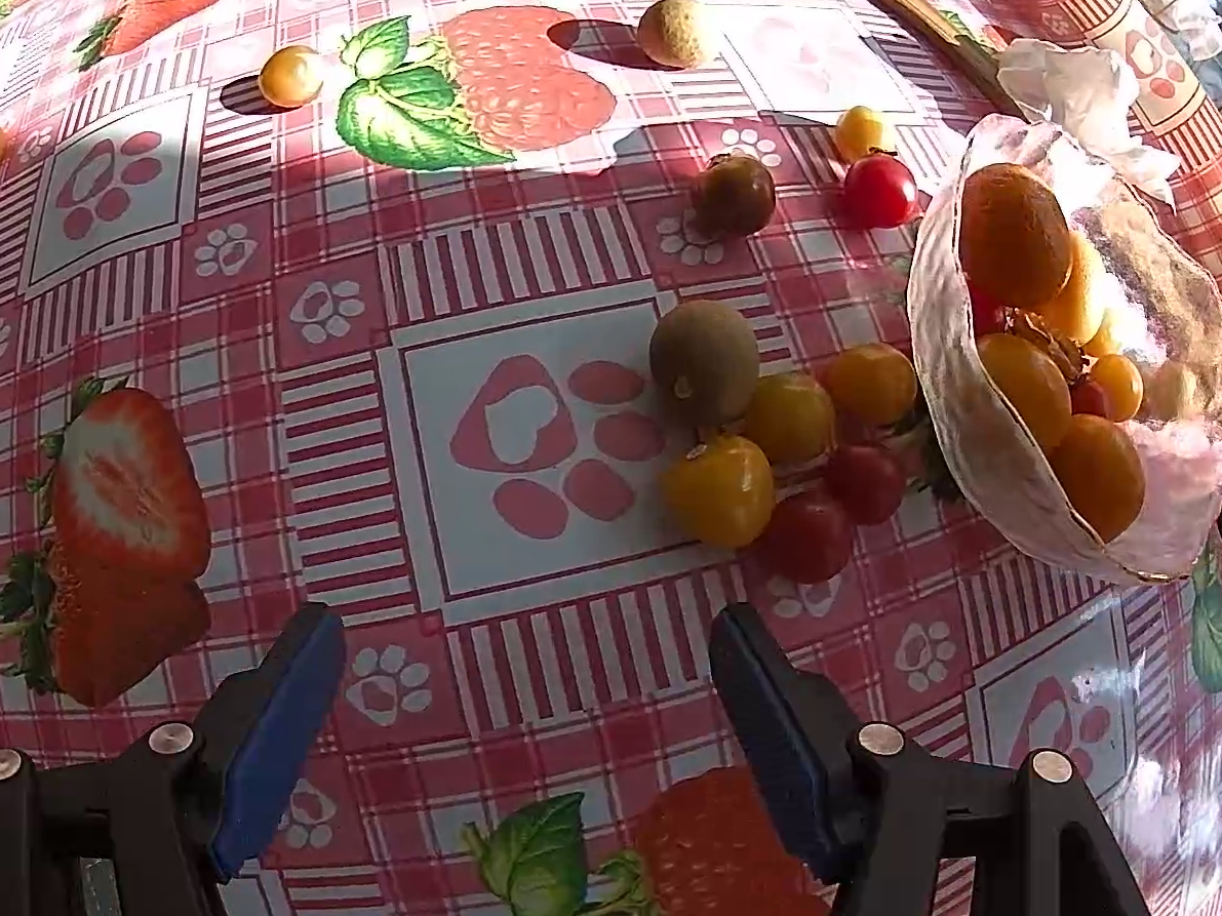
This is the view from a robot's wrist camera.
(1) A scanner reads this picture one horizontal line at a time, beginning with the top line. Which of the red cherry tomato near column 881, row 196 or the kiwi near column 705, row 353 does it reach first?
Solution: the red cherry tomato
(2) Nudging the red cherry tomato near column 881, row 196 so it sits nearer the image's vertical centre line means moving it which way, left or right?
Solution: left
